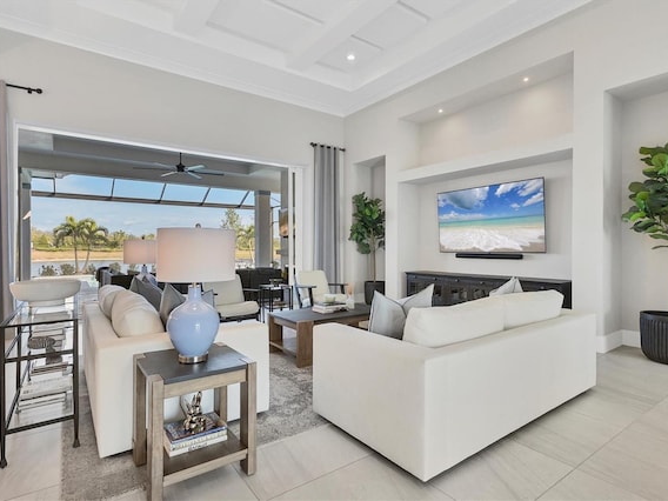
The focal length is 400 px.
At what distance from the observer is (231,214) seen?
45.4 ft

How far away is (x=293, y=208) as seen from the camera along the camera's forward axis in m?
7.13

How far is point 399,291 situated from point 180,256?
4.94 meters

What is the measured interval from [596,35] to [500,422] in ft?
13.3

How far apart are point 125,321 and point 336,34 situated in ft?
13.9

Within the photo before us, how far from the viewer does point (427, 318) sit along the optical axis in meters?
1.98

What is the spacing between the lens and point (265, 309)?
707cm

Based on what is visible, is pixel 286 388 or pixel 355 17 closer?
pixel 286 388

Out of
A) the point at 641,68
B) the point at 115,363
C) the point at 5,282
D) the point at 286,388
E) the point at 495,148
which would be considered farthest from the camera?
the point at 495,148

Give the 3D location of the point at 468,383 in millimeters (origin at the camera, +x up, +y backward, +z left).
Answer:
(-647, -1907, -653)

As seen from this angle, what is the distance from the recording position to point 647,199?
11.7 ft

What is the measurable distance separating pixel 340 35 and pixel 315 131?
2186mm

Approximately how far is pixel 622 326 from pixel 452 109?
366cm

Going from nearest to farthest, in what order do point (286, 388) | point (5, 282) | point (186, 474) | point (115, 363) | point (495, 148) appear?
point (186, 474)
point (115, 363)
point (286, 388)
point (5, 282)
point (495, 148)

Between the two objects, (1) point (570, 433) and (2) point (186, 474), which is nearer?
(2) point (186, 474)

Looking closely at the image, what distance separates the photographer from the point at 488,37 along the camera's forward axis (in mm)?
4784

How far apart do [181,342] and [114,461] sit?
749 millimetres

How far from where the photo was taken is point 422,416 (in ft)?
5.74

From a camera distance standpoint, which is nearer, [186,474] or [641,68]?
[186,474]

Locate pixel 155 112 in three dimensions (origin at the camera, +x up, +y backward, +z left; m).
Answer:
(1.89, -5.45, 2.44)

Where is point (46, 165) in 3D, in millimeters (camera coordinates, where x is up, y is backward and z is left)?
(1807, -8476, 6089)

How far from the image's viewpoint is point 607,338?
13.3 ft

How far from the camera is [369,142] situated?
269 inches
